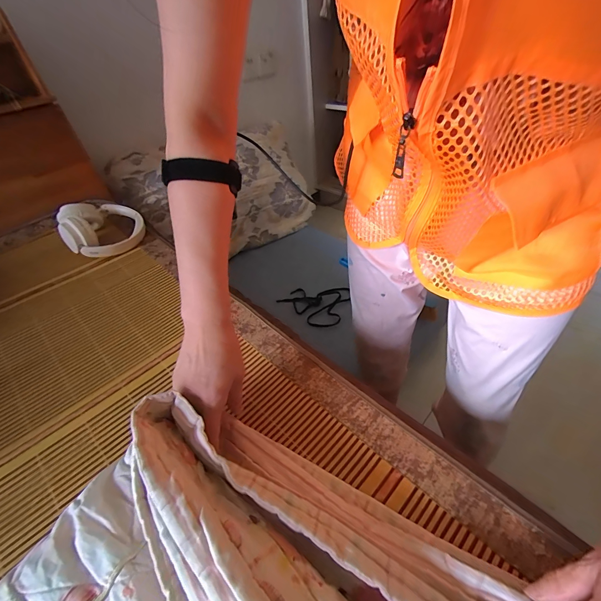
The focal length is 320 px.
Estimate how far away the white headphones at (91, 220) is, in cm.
72.9
